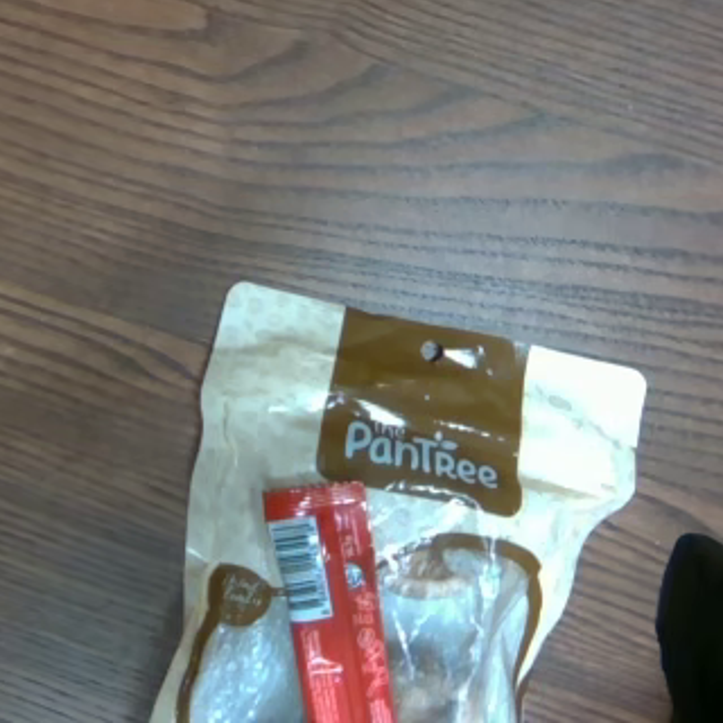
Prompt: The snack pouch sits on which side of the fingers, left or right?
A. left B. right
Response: B

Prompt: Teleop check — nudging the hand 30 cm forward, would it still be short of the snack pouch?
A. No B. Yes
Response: A

